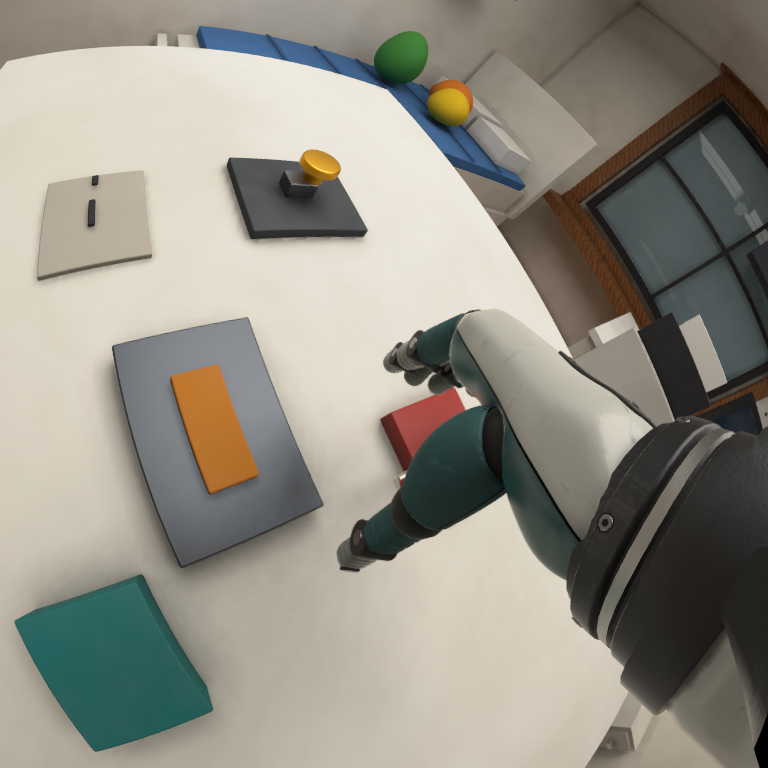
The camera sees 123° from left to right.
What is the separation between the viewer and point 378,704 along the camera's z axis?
23.0 cm

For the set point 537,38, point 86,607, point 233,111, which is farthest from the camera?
point 537,38

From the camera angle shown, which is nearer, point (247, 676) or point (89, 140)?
point (247, 676)

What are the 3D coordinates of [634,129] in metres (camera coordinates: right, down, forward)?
(1.997, -2.028, 1.838)

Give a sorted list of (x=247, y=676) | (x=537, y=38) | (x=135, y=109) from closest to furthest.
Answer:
(x=247, y=676) → (x=135, y=109) → (x=537, y=38)

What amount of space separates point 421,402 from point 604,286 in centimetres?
256.9

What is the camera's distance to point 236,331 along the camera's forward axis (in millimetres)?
278

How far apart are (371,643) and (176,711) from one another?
6.90 inches

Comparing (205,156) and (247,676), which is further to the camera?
(205,156)

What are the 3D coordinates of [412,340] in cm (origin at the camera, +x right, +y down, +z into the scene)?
(1.5, -2.3, 18.4)

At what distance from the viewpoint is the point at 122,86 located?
1.051ft

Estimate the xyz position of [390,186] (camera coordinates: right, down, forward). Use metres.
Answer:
(0.011, -0.336, 0.546)

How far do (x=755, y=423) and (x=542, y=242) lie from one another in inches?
90.56

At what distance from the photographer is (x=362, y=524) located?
0.146 meters

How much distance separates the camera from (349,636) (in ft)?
0.819

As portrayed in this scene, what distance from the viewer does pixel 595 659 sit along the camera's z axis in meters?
0.390

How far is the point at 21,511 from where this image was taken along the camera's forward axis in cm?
15.0

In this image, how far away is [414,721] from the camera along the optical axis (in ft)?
0.771

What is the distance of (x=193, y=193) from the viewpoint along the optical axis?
0.331 meters

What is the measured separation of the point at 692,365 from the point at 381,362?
4.372 feet

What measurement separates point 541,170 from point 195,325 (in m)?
2.475

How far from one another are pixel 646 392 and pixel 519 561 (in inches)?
46.19
